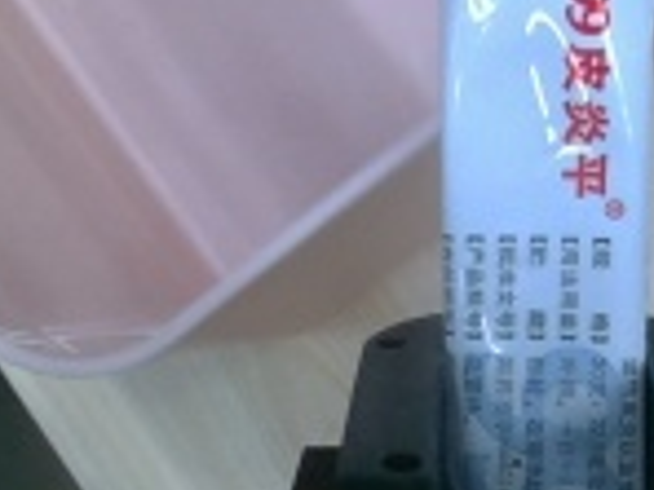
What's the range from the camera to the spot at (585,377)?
9.0 cm
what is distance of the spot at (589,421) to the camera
9.0 cm
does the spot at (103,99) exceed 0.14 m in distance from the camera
Yes
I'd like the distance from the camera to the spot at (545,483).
9.1 cm
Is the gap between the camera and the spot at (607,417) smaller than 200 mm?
Yes
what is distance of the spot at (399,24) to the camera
27.4 cm
